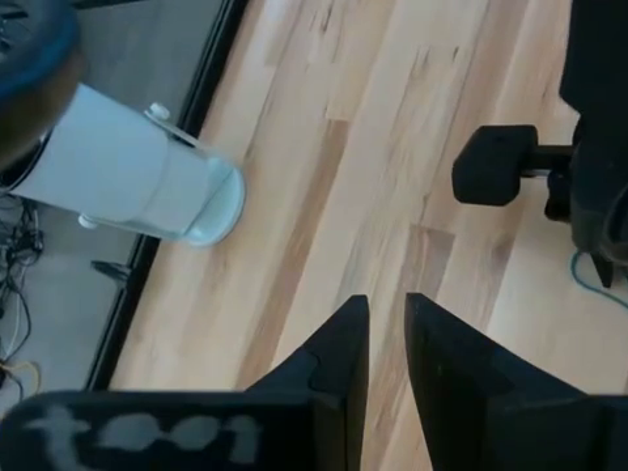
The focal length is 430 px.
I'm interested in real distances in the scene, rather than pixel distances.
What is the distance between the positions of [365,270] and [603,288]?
0.178 metres

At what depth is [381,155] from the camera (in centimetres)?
38.2

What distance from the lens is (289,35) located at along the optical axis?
1.614ft

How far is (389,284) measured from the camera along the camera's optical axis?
0.348 m

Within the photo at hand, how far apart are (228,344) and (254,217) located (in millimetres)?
133

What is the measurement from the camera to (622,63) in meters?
0.116

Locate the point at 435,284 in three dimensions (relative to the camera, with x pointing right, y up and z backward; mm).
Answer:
(95, -38, -325)

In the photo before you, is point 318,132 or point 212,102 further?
point 212,102

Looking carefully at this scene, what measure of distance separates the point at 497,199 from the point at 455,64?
0.564ft

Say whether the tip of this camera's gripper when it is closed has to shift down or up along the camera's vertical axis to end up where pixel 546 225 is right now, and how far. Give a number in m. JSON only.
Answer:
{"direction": "up", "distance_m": 0.027}

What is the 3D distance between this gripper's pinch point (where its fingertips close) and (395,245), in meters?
0.250

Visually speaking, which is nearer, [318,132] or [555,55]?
[555,55]

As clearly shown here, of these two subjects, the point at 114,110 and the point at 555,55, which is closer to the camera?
the point at 555,55

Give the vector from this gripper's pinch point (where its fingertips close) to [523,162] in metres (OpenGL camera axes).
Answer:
(0.104, 0.063, -0.132)

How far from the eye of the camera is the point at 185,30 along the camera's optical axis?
232.0 centimetres

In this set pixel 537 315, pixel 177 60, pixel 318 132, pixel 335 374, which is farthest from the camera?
pixel 177 60

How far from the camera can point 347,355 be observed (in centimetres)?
7.2

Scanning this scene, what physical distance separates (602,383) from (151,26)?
9.397 feet

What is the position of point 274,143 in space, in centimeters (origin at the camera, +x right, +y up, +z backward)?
(-4.2, 10.0, -46.6)

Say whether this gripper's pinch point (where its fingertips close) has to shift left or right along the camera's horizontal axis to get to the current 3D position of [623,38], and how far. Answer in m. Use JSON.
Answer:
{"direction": "right", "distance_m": 0.068}

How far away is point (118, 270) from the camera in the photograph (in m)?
0.535

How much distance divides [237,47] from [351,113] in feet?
0.717

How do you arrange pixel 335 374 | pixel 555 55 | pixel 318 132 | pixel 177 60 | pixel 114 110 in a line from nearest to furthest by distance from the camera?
pixel 335 374 → pixel 555 55 → pixel 114 110 → pixel 318 132 → pixel 177 60

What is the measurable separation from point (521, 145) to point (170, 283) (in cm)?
41.0

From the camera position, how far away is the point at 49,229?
265.0 centimetres

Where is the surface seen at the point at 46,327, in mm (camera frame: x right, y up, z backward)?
(-1447, -502, -2409)

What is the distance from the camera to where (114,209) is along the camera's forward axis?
39.3cm
